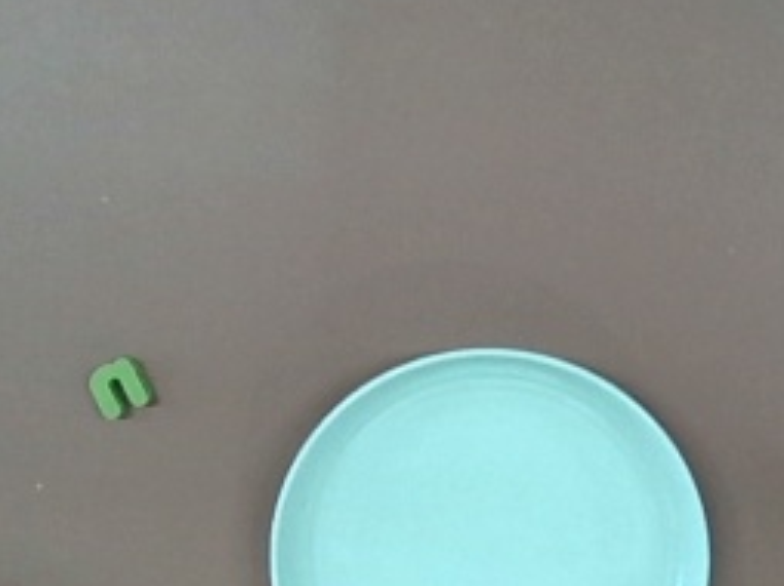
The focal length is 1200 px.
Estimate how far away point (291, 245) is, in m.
0.54
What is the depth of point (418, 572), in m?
0.56
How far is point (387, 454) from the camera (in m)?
0.55
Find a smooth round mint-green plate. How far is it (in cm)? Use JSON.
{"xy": [492, 528], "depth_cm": 55.7}
